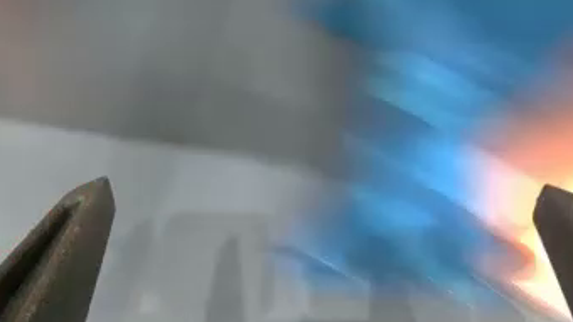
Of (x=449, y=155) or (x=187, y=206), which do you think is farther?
(x=187, y=206)

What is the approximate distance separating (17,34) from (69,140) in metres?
0.09

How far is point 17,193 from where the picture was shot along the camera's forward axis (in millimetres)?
270

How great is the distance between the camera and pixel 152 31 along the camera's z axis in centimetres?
33.4

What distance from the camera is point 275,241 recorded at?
0.852ft

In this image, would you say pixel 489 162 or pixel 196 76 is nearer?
pixel 489 162

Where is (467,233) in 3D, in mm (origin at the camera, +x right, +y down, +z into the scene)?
(67, 27, 203)

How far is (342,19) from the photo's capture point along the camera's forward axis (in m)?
0.34

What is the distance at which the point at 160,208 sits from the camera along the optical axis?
0.881 ft

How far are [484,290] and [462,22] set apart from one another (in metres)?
0.13

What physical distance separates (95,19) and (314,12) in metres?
0.13

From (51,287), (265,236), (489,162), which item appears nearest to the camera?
(51,287)

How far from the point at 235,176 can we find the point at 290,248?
0.05 meters

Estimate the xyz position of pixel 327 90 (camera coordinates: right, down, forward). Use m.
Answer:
(0.023, -0.039, 0.312)

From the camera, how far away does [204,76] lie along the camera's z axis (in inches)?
12.49

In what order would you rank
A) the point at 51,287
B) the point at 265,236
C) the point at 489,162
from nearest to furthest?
the point at 51,287 → the point at 489,162 → the point at 265,236

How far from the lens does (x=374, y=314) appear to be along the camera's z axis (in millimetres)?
242

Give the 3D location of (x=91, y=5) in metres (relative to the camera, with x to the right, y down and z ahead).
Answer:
(-0.116, -0.092, 0.342)

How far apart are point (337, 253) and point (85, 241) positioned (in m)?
0.15

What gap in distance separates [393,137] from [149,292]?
127mm

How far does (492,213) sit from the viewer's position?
198 millimetres

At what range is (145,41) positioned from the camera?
330 millimetres

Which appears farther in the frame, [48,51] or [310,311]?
[48,51]
